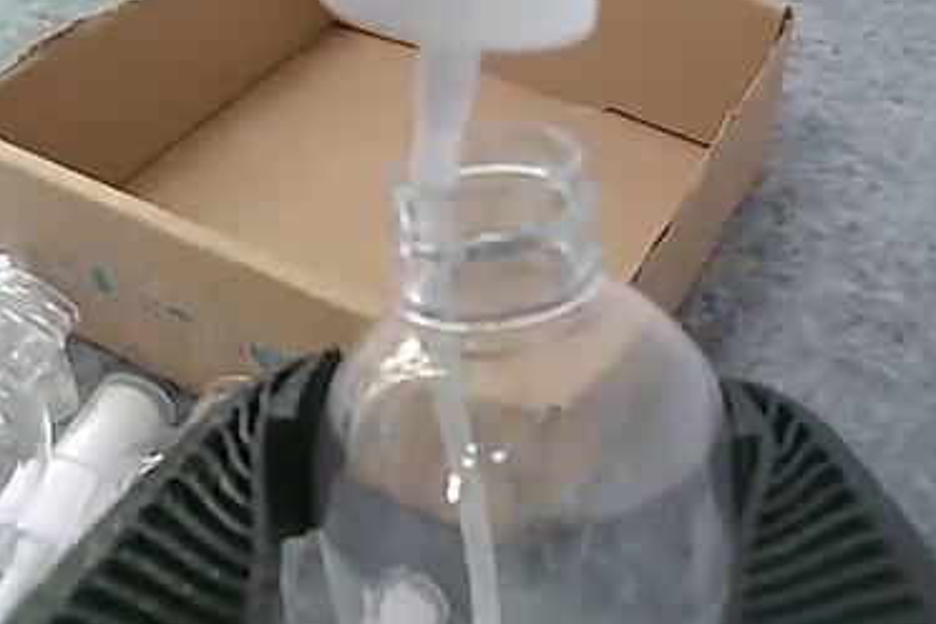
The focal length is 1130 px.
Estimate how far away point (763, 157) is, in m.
0.346
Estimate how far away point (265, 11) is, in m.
0.365
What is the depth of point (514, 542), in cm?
10.3
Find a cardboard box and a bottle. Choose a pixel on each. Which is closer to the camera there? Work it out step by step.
Cardboard box: at (187, 159), depth ≈ 34.2 cm
Bottle: at (590, 398), depth ≈ 10.2 cm
Depths: 10.2 < 34.2
Closer: bottle
